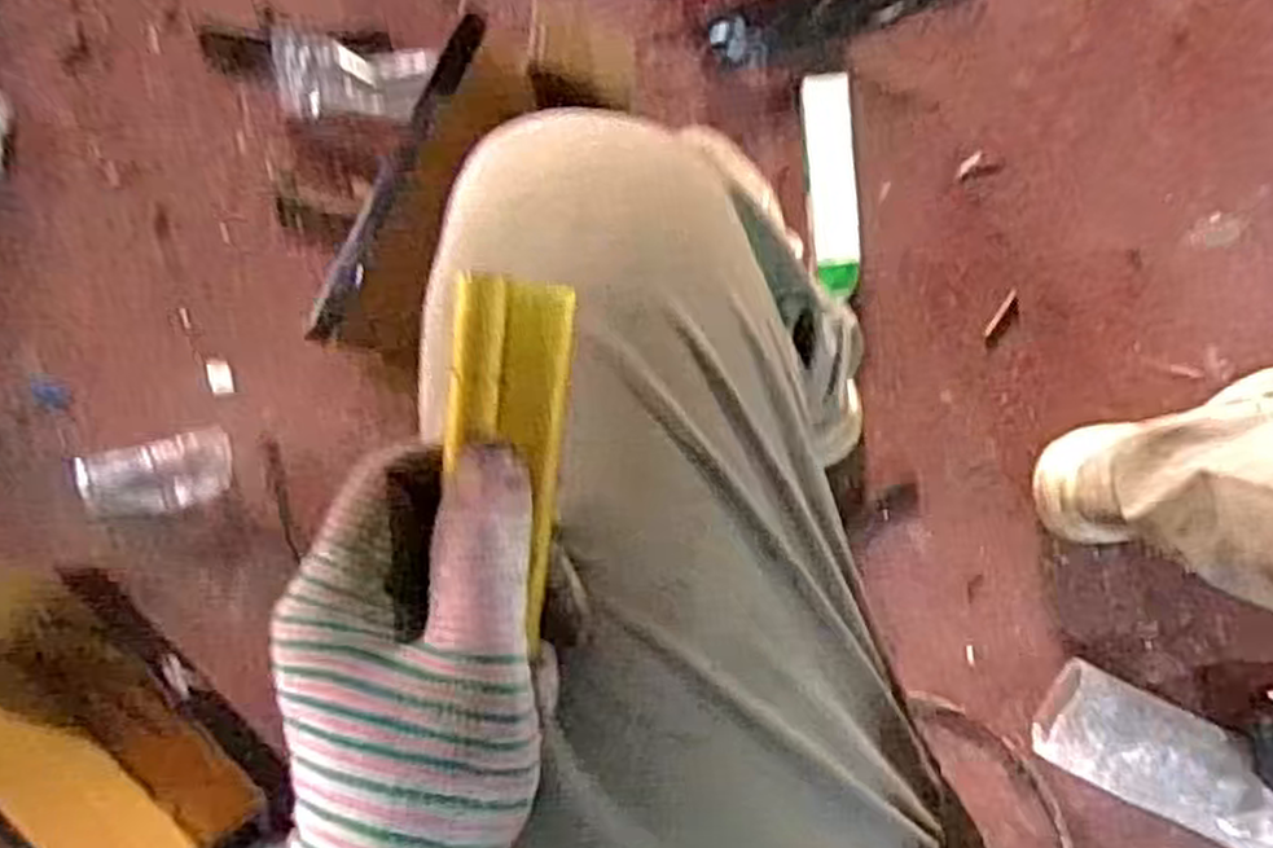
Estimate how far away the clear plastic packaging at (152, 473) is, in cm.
88.0
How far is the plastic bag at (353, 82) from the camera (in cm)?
84.8
